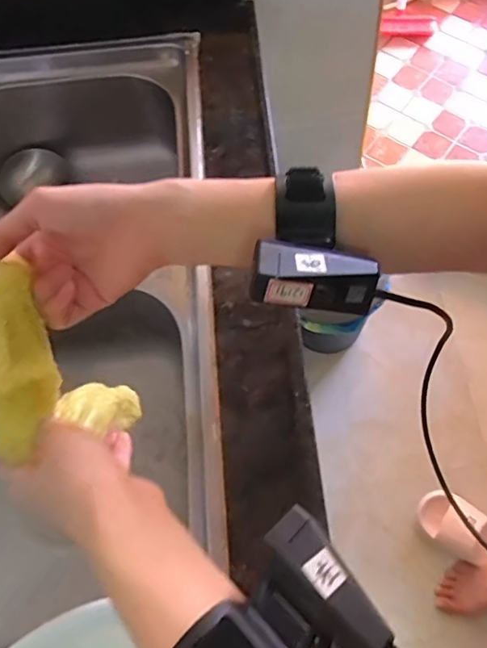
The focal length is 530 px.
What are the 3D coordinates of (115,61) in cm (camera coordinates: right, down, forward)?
(-17.3, -35.7, 70.4)

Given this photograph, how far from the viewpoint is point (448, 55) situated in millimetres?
1777

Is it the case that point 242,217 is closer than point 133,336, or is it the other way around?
point 242,217

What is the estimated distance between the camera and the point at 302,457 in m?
0.47

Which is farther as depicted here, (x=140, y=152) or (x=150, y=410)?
(x=140, y=152)

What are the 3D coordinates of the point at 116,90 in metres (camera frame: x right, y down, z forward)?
(-0.172, -0.321, 0.716)

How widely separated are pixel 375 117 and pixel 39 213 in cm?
161.9

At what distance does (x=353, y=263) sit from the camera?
0.949ft

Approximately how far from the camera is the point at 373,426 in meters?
1.27

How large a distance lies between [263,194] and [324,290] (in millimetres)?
73

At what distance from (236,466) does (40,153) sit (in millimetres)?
569

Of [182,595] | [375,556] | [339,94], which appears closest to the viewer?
[182,595]

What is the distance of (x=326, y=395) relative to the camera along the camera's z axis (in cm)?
128.0

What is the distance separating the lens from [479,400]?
1223 millimetres

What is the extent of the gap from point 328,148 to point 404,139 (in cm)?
86.4

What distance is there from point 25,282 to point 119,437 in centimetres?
13.9

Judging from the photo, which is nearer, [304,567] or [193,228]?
[304,567]

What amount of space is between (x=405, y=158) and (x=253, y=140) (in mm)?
1161

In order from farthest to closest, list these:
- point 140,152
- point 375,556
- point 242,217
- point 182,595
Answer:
point 375,556 > point 140,152 > point 242,217 > point 182,595

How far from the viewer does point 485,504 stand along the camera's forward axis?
3.825 feet

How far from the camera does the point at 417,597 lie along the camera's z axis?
43.65 inches

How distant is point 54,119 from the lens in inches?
30.61

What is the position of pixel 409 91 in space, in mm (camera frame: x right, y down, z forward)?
(579, -817, 1723)
